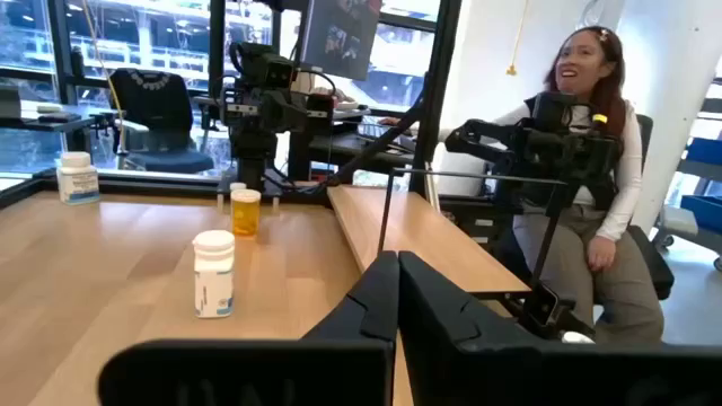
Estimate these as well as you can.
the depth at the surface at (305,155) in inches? 45.3 inches, roughly.
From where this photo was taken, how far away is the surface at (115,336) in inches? 13.4 inches.
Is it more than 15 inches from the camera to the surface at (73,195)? Yep
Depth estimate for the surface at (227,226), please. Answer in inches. Around 24.3 inches.
